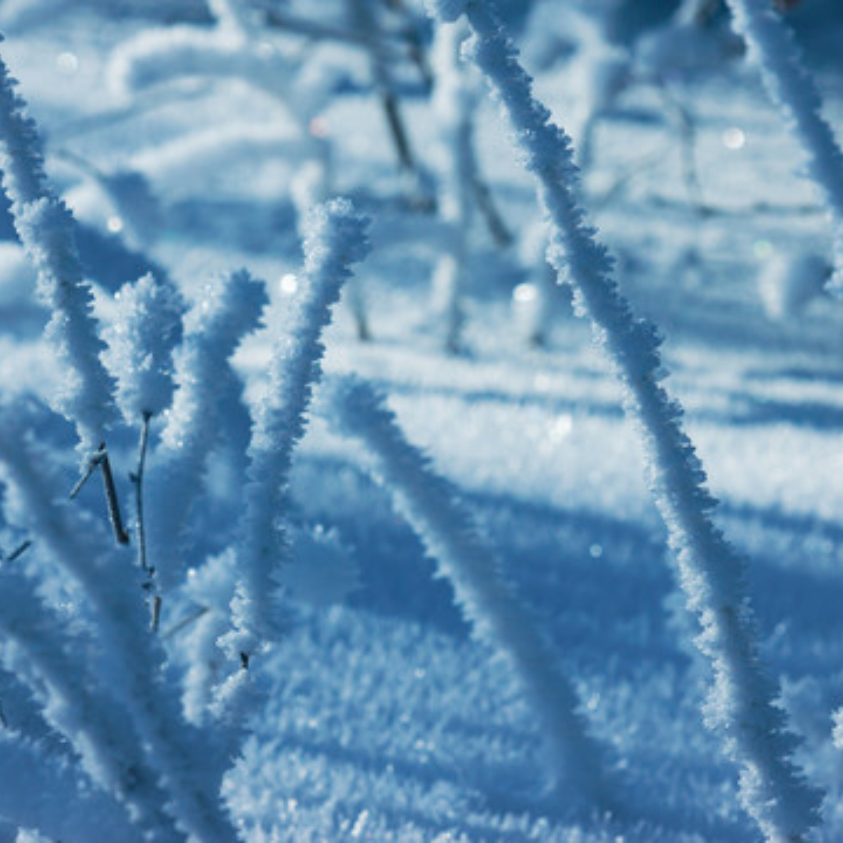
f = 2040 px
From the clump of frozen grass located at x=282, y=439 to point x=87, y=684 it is 99 mm.
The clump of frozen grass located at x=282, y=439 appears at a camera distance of 608 mm.
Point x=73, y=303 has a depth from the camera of 578 mm.
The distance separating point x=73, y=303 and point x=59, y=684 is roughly 109 mm.
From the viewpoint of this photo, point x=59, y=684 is 547 mm away.
